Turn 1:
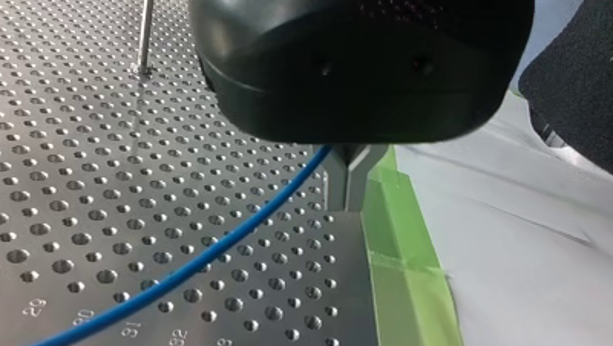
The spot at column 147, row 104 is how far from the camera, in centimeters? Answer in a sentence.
The spot at column 147, row 104 is at a depth of 36.8 centimetres.
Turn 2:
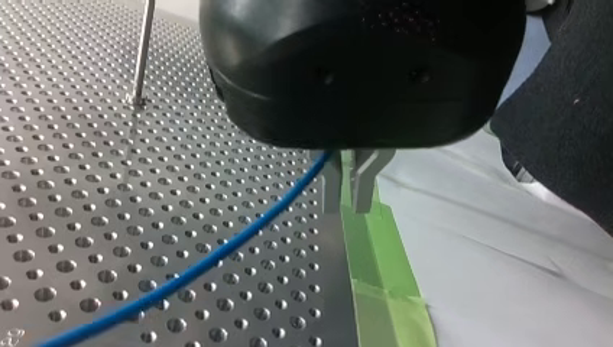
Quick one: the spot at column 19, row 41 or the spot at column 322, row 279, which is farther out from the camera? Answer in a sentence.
Seen from the camera, of the spot at column 322, row 279 and the spot at column 19, row 41 the further one is the spot at column 19, row 41.
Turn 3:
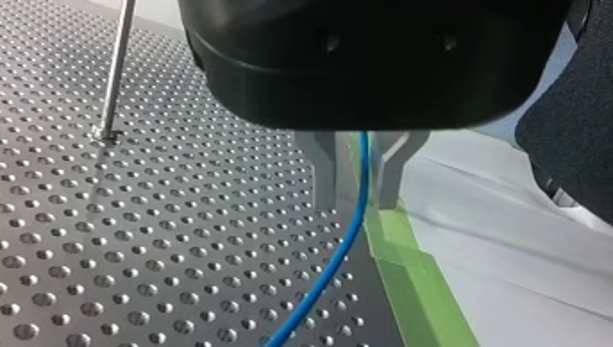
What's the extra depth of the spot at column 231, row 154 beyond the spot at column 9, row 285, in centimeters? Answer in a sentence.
The range offset of the spot at column 231, row 154 beyond the spot at column 9, row 285 is 19.5 centimetres.
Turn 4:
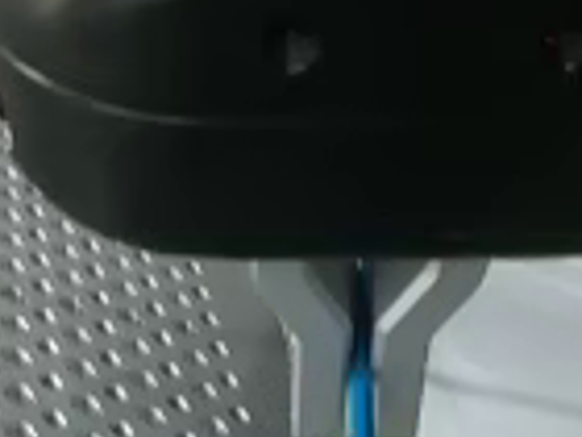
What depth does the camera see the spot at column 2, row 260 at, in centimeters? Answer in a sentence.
The spot at column 2, row 260 sits 43.3 centimetres from the camera.
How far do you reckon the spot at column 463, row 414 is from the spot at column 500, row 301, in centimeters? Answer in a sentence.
In the real scene, the spot at column 463, row 414 and the spot at column 500, row 301 are separated by 13.9 centimetres, point to point.
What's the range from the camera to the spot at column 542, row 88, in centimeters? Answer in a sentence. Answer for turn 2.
The z-distance from the camera to the spot at column 542, row 88 is 75.1 centimetres.
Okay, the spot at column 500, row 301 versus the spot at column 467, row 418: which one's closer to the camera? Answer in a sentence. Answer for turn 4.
In the depth comparison of the spot at column 500, row 301 and the spot at column 467, row 418, the closer one is the spot at column 467, row 418.
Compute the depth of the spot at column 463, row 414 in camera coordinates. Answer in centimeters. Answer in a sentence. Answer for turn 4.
The scene depth at the spot at column 463, row 414 is 45.1 centimetres.
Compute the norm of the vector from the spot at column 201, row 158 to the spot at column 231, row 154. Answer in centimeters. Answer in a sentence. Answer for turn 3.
In the real scene, the spot at column 201, row 158 and the spot at column 231, row 154 are separated by 3.0 centimetres, point to point.
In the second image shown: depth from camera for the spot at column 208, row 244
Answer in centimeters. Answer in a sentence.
In camera coordinates, the spot at column 208, row 244 has a depth of 26.7 centimetres.
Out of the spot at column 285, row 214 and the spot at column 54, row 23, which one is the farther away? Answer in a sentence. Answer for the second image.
Of the spot at column 285, row 214 and the spot at column 54, row 23, the more distant from the viewpoint is the spot at column 54, row 23.
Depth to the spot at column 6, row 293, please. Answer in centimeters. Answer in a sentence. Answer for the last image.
From the lens, the spot at column 6, row 293 is about 41.6 centimetres away.
